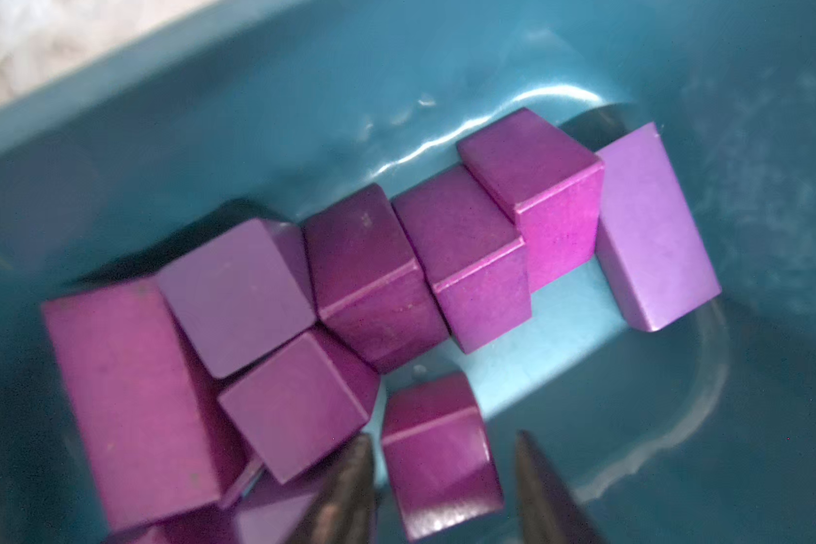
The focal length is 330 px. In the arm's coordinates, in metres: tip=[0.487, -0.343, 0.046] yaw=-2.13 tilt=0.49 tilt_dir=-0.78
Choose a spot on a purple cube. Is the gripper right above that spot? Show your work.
Purple cube: at (440, 470)
Going straight down, the gripper lands at: (447, 446)
Gap right in the image ≈ -0.003 m
Gap up in the image ≈ -0.003 m
Image right, in the arm's axes = (cos(yaw), sin(yaw)) = (cos(-2.13), sin(-2.13)) = (-0.531, -0.848)
Image up, in the arm's axes = (-sin(yaw), cos(yaw)) = (0.848, -0.531)
Move = gap right · image right + gap up · image up = -0.003 · (-0.531, -0.848) + (-0.003) · (0.848, -0.531) = (-0.001, 0.004) m
Target = tip + move = (0.487, -0.343) + (-0.001, 0.004) = (0.486, -0.339) m
Distance to move = √((-0.001)² + 0.004²) = 0.004 m
Lined up (within 0.02 m)? 0.004 < 0.02, so yes
